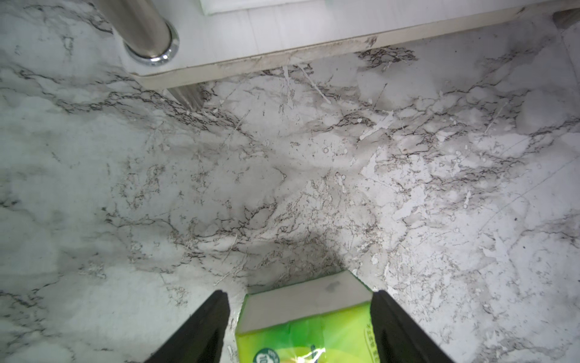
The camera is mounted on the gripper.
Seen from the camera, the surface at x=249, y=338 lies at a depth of 12 centimetres.
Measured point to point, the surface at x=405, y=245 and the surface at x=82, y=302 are 29 centimetres apart.
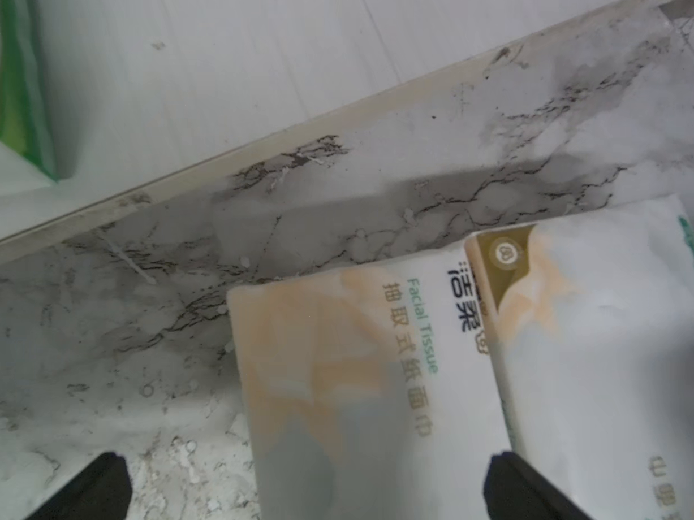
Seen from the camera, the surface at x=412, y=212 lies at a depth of 19 centimetres.
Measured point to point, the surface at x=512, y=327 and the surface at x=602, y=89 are 16 centimetres apart.
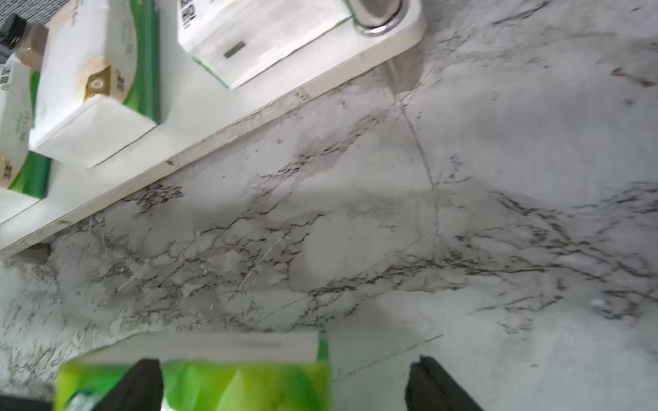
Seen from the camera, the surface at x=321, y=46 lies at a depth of 21 centimetres.
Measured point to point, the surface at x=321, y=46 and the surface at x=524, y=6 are 13 centimetres apart.
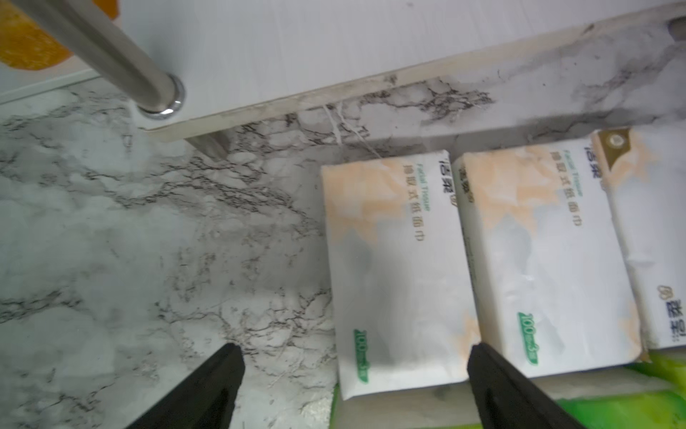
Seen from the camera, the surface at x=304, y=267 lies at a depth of 20 centimetres.
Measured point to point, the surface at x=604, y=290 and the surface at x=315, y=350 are 19 centimetres apart.
